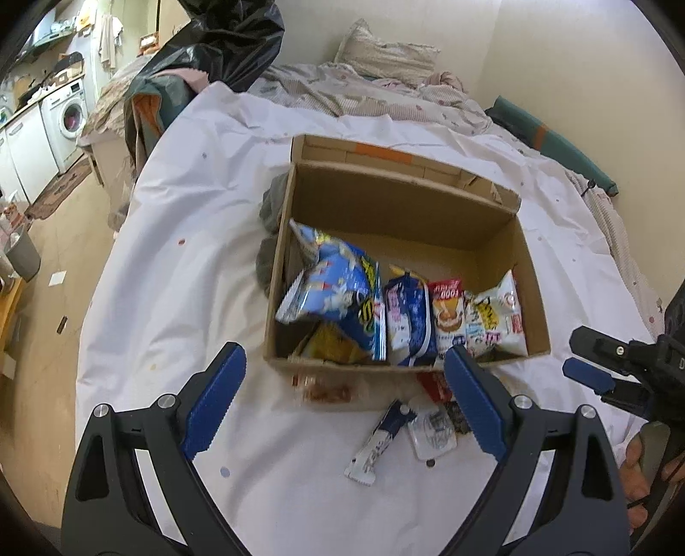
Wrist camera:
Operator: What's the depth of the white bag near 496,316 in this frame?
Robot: approximately 25.7 cm
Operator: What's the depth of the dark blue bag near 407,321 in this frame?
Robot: approximately 24.3 cm
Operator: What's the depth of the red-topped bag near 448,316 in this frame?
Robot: approximately 26.2 cm
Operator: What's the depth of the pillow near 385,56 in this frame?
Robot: approximately 105.2 cm
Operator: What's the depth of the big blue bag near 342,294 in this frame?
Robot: approximately 18.9 cm
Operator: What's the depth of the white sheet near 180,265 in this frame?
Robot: approximately 28.4 cm
